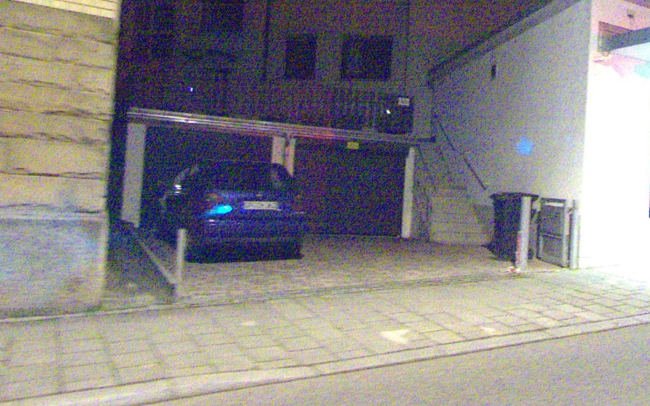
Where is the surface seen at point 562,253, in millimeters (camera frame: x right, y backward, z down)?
(3675, -8759, 768)

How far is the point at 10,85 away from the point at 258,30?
14363 mm

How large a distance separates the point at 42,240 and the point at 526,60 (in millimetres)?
8169

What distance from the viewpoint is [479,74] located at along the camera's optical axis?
12534 mm

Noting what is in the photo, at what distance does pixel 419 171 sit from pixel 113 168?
704 cm

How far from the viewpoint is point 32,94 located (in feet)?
18.2

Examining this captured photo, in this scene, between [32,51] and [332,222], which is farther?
[332,222]

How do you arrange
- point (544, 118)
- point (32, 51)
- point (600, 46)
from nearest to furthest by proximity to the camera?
point (32, 51)
point (600, 46)
point (544, 118)

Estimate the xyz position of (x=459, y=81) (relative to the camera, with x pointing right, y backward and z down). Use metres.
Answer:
(3.28, -13.81, -2.81)

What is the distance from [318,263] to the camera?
816cm

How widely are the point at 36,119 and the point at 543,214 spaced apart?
697 centimetres

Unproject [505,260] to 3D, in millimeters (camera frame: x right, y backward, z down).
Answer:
(2684, -8482, 825)

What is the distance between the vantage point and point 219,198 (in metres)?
8.09

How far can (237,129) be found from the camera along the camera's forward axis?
1268cm

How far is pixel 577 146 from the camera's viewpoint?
8367 millimetres

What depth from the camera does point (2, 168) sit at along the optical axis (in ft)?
18.0

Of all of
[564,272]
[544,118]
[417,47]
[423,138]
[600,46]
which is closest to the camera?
[564,272]

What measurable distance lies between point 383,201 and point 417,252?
405 cm

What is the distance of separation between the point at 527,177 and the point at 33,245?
25.1ft

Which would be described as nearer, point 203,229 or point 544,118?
point 203,229

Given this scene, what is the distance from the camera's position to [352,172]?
1326cm

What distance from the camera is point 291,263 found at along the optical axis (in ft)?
26.8

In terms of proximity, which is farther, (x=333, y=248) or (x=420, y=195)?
(x=420, y=195)
